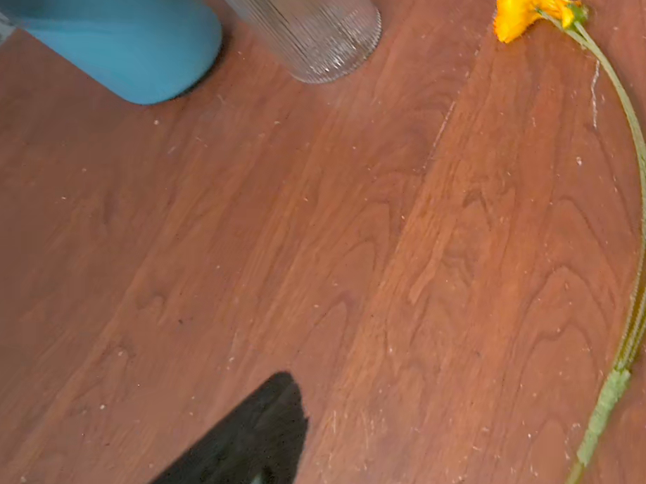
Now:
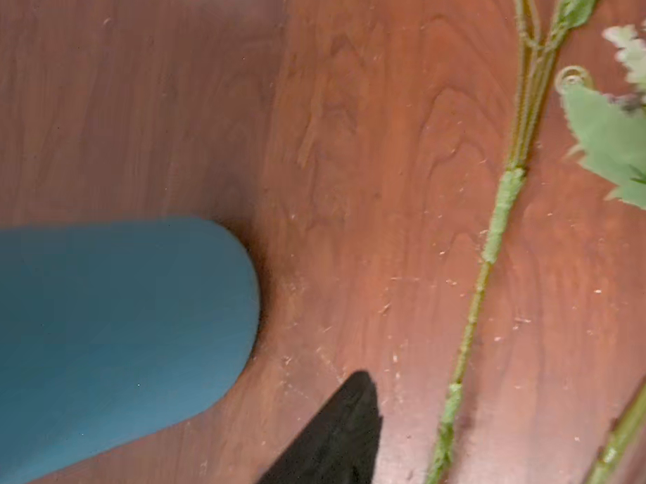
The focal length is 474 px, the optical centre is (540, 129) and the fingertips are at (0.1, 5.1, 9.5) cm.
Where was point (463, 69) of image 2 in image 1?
[582, 253]
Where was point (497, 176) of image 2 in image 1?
[600, 370]
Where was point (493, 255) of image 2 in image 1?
[587, 457]
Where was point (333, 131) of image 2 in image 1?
[449, 276]
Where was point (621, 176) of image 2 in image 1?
out of view
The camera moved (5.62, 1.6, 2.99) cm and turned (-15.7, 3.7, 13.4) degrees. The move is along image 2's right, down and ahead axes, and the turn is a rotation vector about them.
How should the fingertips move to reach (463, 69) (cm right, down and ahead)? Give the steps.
Match in image 1: (582, 253)
Lens distortion: small
Corrected for the turn = (582, 253) rotated by (15.7, -3.7, -13.4) degrees = (562, 112)
Shift in x = 562 - 463 = 99 px
Pixels from centre = 562 - 540 = 22 px
Depth = (focal length * move right - pixels from centre * move ahead) / shift = (474 * 5.62 - 22 * 2.99) / 99 = (2663.88 - 65.78) / 99 = 2598.1 / 99 = 26.2 cm
Right of the camera: about -4.2 cm
Down from the camera: about -3.1 cm
From the fingertips = (right, down, depth) - fingertips = (-4.2, -3.1, 26.2) - (0.1, 5.1, 9.5) = (-4.3, -8.2, 16.7) cm
Between the fingers? no
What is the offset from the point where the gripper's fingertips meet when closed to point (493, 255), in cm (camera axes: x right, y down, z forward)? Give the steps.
Match in image 1: (587, 457)
Lens distortion: small
Corrected for the turn = (587, 457) rotated by (15.7, -3.7, -13.4) degrees = (603, 278)
Shift in x = 603 - 493 = 110 px
Pixels from centre = 603 - 540 = 63 px
Depth = (focal length * move right - pixels from centre * move ahead) / shift = (474 * 5.62 - 63 * 2.99) / 110 = (2663.88 - 188.37) / 110 = 2475.51 / 110 = 22.5 cm
Right of the camera: about -2.2 cm
Down from the camera: about 5.6 cm
From the fingertips = (right, down, depth) - fingertips = (-2.2, 5.6, 22.5) - (0.1, 5.1, 9.5) = (-2.3, 0.5, 13.0) cm
Between the fingers? no
